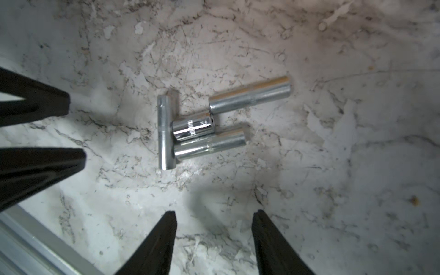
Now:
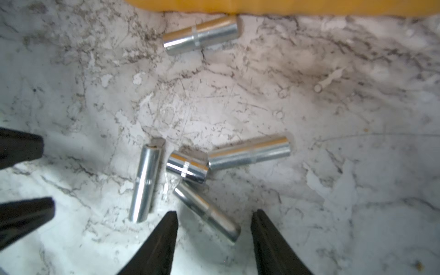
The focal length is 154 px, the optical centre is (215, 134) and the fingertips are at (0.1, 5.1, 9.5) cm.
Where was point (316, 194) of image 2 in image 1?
[316, 135]
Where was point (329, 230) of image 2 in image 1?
[327, 170]
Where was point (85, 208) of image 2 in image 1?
[97, 157]
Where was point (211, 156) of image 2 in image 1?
[212, 99]
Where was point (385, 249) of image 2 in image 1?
[382, 186]
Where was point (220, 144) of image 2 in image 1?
[222, 90]
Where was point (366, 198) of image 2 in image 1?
[366, 138]
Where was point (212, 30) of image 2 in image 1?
out of view
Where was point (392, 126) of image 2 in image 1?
[399, 63]
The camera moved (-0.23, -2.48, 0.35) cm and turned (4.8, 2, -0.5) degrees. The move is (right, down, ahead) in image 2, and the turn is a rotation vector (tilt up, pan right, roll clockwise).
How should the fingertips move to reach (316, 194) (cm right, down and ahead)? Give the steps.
In image 1: (316, 135)
Lens distortion: small, but non-square pixels can throw off triangulation
Depth by eye: about 9.4 cm
Right of the camera: about 6.2 cm
Down from the camera: about 3.5 cm
From the fingertips = (right, down, depth) - fingertips = (6.2, 3.5, 9.4) - (0.1, 5.1, 9.5) = (6.1, -1.6, -0.1) cm
Between the fingers? no
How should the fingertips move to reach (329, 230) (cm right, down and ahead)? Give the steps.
In image 1: (327, 170)
Lens distortion: small
With the camera's turn undone = (327, 170) rotated by (-4.8, -2, 0.5) degrees = (321, 184)
Shift in y = 184 - 230 = -46 px
Pixels from centre = 184 - 134 = 50 px
Depth = (focal length * move down - pixels from centre * move ahead) / shift = (154 * (-2.48) - 50 * 0.35) / (-46) = (-381.92 - 17.5) / (-46) = -399.42 / (-46) = 8.7 cm
Right of the camera: about 6.5 cm
Down from the camera: about 5.1 cm
From the fingertips = (right, down, depth) - fingertips = (6.5, 5.1, 8.7) - (0.1, 5.1, 9.5) = (6.4, 0.0, -0.8) cm
Between the fingers? no
